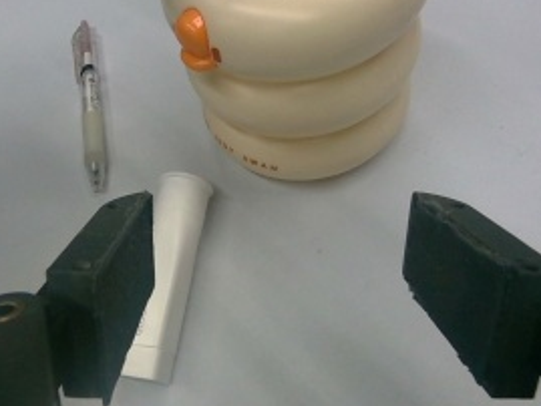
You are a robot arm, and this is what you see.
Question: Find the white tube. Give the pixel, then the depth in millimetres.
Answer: <173, 266>, 181 mm

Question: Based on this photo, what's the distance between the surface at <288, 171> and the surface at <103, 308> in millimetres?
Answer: 137 mm

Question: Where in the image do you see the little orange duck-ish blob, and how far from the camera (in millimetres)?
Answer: <198, 39>, 146 mm

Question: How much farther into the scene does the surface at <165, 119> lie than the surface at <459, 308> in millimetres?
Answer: 169 mm

